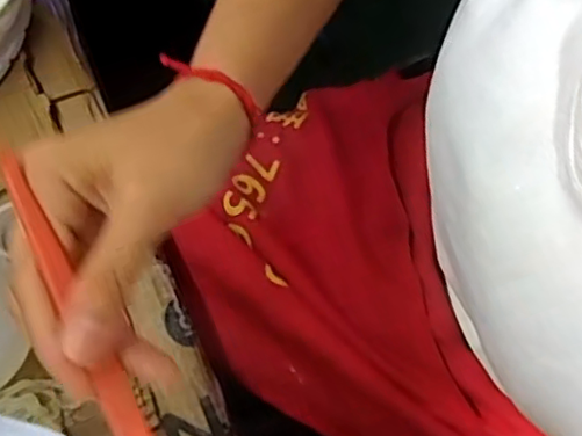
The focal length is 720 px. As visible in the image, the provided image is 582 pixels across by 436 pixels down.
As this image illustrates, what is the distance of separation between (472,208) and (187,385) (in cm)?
22.5

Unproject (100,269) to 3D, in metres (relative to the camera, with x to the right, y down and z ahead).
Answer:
(-0.065, 0.017, 0.249)

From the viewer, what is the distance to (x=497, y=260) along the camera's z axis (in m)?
0.29

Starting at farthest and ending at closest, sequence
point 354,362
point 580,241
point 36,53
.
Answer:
point 36,53 > point 354,362 > point 580,241

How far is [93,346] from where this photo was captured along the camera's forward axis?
9.68 inches

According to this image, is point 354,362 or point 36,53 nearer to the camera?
point 354,362

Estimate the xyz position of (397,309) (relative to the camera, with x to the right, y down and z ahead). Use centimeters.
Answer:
(6.5, 5.4, 44.0)

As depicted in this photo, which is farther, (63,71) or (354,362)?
(63,71)

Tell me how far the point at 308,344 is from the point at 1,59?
27.6 cm

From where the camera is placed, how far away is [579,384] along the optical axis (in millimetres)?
261

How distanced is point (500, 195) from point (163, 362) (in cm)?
14.4

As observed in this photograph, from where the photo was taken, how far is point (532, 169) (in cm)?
27.7

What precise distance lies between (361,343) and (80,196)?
9.42 inches

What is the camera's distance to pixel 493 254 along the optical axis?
0.29 metres

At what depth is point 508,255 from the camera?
0.938 feet

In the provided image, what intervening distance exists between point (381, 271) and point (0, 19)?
0.947 ft

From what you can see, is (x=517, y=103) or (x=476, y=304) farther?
(x=476, y=304)

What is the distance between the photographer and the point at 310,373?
0.47 metres

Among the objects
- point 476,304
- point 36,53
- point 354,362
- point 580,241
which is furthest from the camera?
point 36,53

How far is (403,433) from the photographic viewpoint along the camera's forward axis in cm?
44.2

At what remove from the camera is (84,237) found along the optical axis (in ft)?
0.87

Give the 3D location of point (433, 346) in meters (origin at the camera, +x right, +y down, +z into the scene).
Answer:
(0.084, 0.075, 0.429)

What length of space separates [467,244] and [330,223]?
0.18 meters
